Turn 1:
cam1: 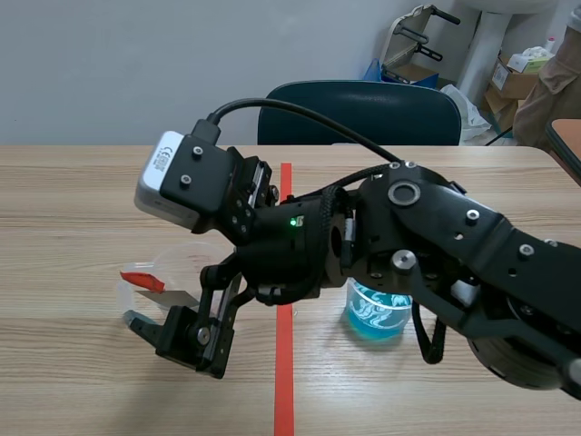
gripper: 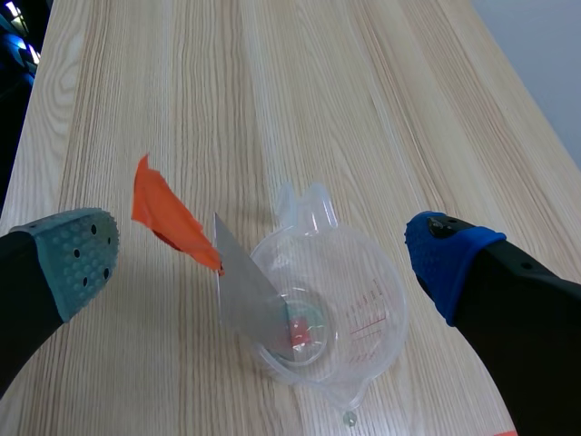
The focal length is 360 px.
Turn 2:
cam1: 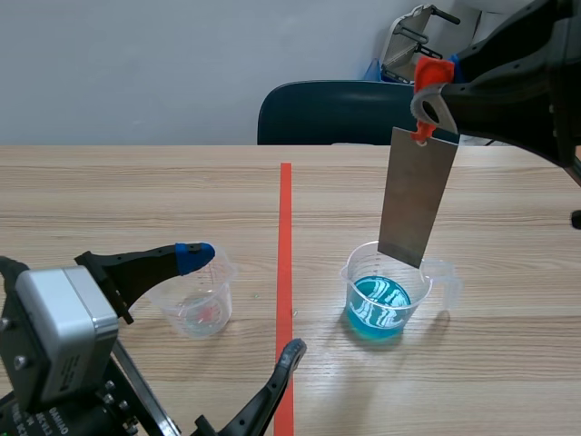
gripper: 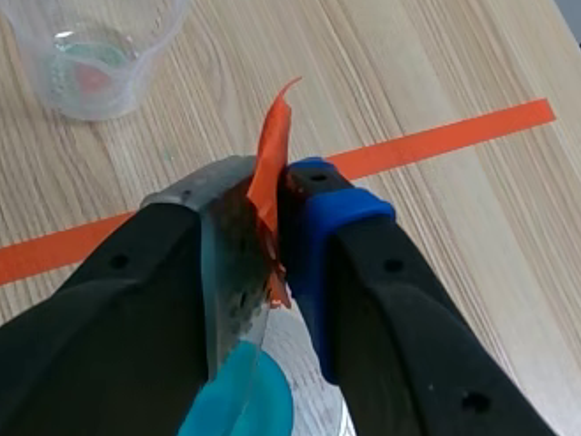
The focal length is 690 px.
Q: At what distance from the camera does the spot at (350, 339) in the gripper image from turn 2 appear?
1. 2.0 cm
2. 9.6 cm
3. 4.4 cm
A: 2. 9.6 cm
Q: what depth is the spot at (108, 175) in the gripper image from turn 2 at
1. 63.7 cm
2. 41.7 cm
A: 2. 41.7 cm
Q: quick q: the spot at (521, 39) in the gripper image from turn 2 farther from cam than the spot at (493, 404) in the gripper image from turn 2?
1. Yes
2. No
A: 1. Yes
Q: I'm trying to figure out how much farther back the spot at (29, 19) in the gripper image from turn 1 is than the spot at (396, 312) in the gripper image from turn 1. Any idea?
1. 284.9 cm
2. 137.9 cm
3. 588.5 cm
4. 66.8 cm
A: 4. 66.8 cm
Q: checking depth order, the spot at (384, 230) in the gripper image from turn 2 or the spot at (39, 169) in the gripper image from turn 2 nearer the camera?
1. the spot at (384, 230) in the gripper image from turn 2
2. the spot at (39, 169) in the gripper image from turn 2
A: 1. the spot at (384, 230) in the gripper image from turn 2
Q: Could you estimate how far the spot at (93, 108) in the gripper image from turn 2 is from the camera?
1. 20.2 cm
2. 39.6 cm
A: 2. 39.6 cm
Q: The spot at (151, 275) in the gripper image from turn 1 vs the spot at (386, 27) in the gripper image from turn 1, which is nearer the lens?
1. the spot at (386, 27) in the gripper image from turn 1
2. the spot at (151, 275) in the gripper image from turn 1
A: 2. the spot at (151, 275) in the gripper image from turn 1
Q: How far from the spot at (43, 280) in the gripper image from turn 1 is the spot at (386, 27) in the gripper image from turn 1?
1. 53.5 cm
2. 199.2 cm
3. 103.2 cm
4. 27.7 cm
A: 1. 53.5 cm
